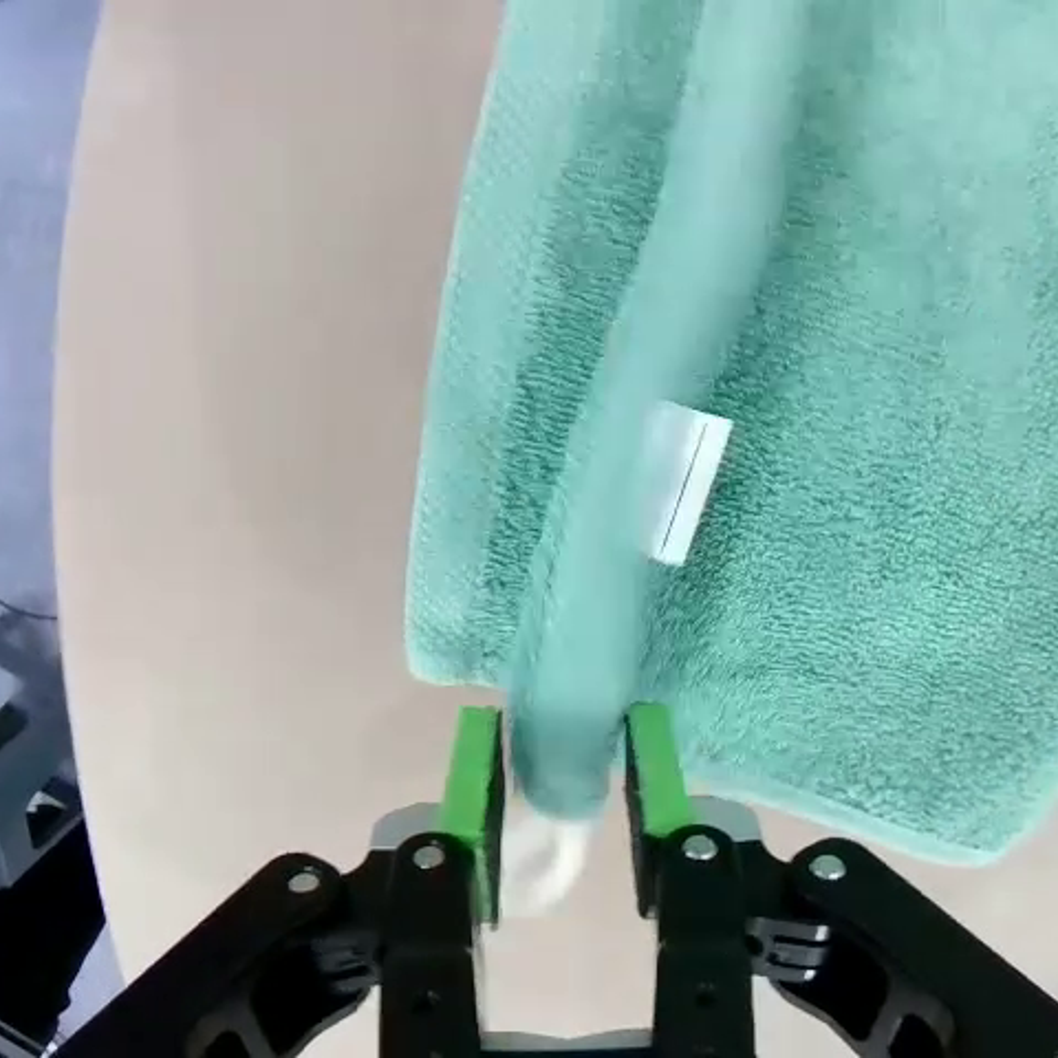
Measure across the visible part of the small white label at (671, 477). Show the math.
Physical size ≈ 3.0 cm
Opposite edges: (646, 554), (694, 410)
Size in pixels = sqrt((694 - 646)^2 + (554 - 410)^2) = 152 px
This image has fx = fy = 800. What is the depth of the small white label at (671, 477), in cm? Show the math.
Depth = focal length * physical size / size in pixels = 800 * 3.0 / 152 = 15.8 cm
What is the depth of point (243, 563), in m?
0.187
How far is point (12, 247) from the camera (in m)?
1.042
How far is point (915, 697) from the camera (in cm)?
16.6
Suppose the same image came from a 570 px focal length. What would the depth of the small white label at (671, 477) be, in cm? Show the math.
Depth = focal length * physical size / size in pixels = 570 * 3.0 / 152 = 11.2 cm
